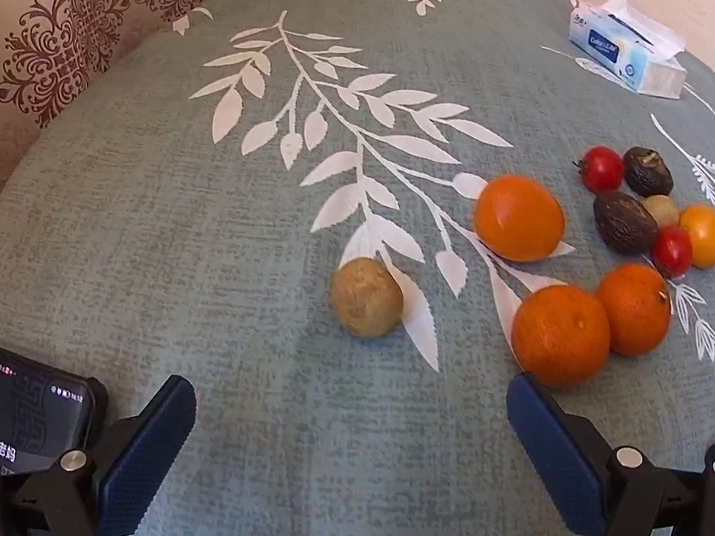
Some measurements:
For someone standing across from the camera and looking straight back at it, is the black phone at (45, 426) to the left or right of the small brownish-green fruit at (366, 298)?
right
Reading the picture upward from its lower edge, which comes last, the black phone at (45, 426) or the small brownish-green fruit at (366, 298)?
the small brownish-green fruit
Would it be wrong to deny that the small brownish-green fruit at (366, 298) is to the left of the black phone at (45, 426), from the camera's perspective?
no
